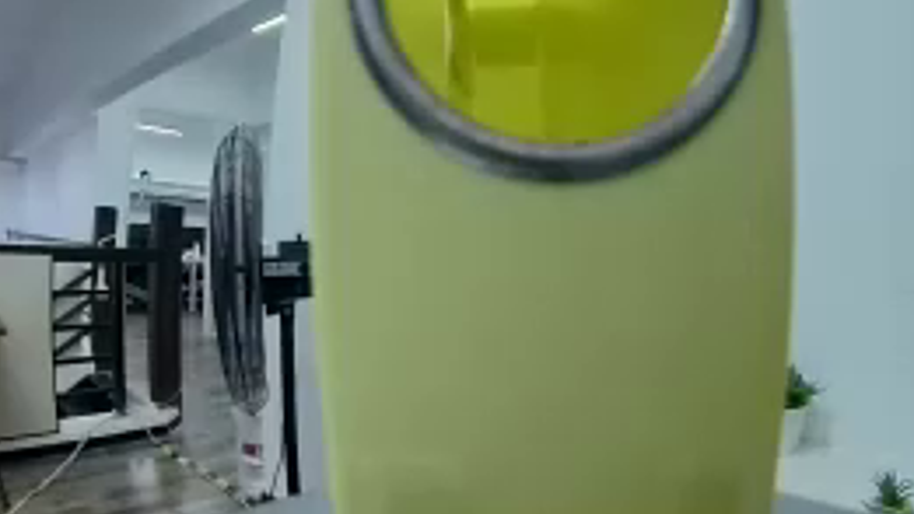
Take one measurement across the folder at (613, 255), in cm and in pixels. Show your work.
Real size: about 5.9 cm
Edge pixels: (316, 255), (789, 255)
Size in the image = 789 - 316 = 473 px
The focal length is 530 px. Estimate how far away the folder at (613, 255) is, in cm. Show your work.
Depth = focal length * real size / size in the image = 530 * 5.9 / 473 = 6.6 cm
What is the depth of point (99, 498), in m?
1.664
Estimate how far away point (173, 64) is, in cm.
278.1
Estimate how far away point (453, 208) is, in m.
0.062
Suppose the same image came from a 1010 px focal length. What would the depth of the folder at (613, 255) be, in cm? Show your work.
Depth = focal length * real size / size in the image = 1010 * 5.9 / 473 = 12.6 cm
